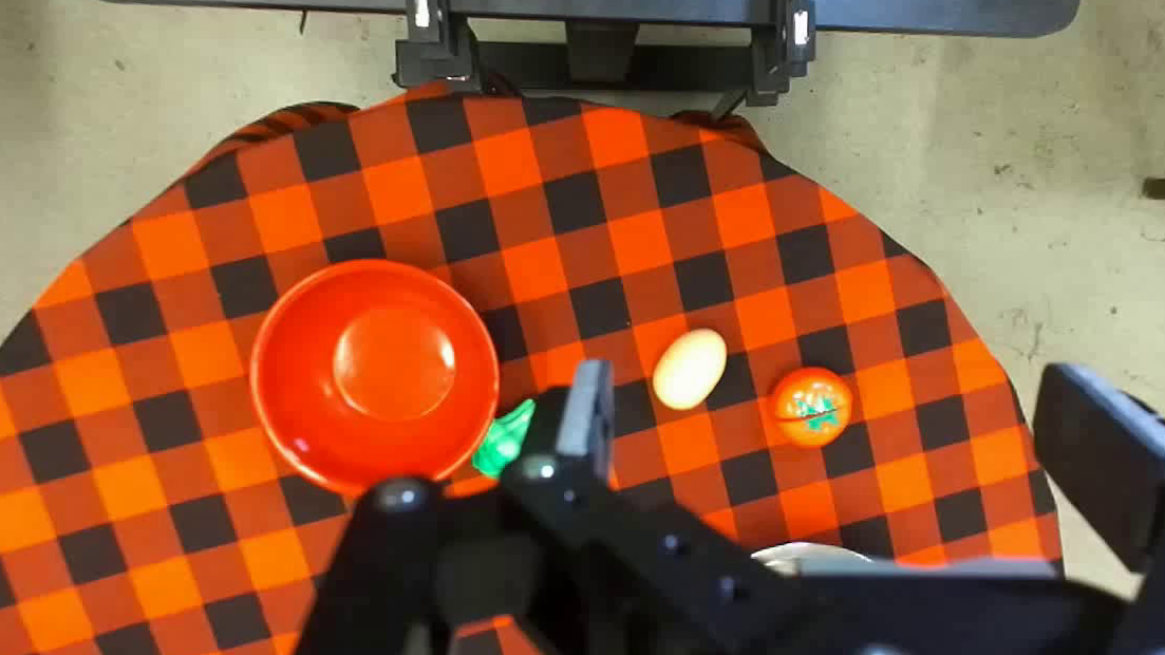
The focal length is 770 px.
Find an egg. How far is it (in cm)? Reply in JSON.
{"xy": [690, 371], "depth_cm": 56.6}
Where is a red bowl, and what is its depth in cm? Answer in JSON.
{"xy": [375, 371], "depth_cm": 57.5}
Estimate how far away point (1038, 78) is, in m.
1.376
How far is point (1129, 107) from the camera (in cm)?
140.0
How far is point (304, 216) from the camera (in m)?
0.566
